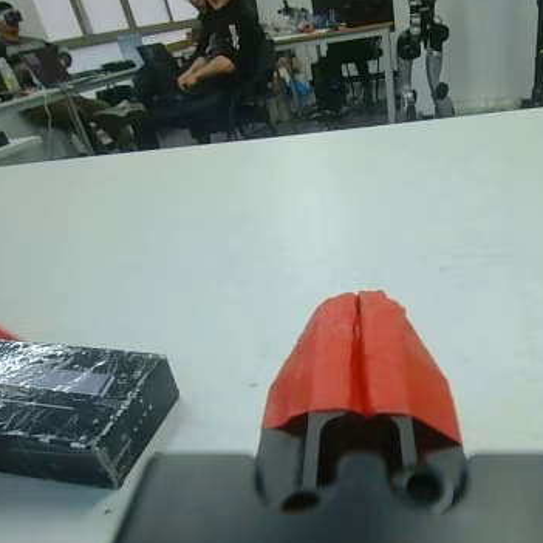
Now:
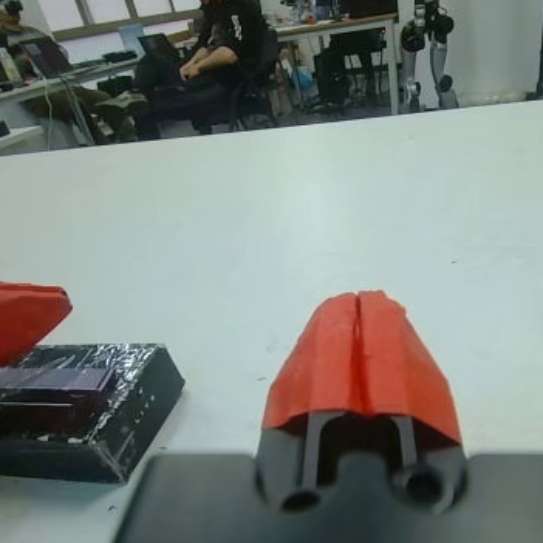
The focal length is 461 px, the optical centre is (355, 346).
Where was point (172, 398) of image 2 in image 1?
[168, 406]
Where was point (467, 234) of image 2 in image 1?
[458, 242]
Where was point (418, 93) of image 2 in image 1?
[414, 100]
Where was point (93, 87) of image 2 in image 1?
[92, 96]
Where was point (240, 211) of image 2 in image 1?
[236, 220]
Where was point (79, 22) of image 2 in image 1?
[78, 32]
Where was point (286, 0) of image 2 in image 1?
[284, 10]
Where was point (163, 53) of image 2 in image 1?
[161, 62]
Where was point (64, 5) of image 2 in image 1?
[63, 16]
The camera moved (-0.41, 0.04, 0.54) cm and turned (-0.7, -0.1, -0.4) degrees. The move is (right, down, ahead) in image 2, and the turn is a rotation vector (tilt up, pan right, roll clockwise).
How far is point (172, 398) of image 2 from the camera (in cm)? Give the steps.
In image 1: (168, 406)
Lens distortion: small
Corrected for the turn = (168, 406) rotated by (0.7, 0.1, 0.4) degrees = (169, 399)
Shift in x = 169 - 172 = -3 px, too small to triangulate
Depth by eye: about 20.4 cm
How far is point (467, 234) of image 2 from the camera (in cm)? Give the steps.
In image 1: (458, 242)
Lens distortion: small
Corrected for the turn = (458, 242) rotated by (0.7, 0.1, 0.4) degrees = (460, 237)
Shift in x = 460 - 467 = -7 px, too small to triangulate
Depth by eye: about 30.5 cm
